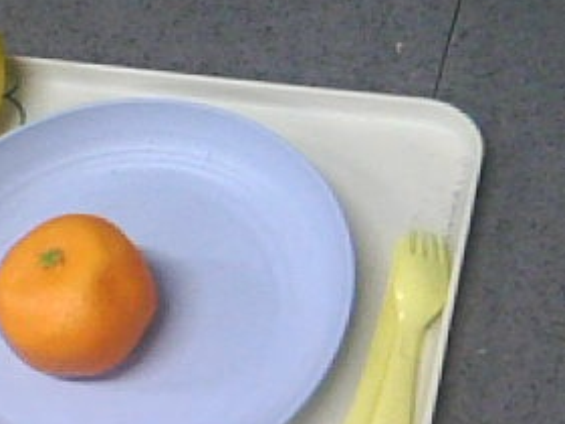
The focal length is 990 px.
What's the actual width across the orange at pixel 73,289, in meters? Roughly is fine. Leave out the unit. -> 0.07
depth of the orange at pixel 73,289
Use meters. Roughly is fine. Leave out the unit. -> 0.42
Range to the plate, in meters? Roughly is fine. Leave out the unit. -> 0.51
